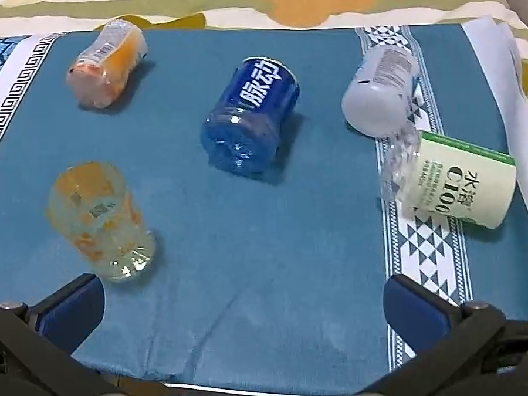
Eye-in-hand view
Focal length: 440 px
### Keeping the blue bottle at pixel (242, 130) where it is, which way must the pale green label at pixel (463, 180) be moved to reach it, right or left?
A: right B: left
B

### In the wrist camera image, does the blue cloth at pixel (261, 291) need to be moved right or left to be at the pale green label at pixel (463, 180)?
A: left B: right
B

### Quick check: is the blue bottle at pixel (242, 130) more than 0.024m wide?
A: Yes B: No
A

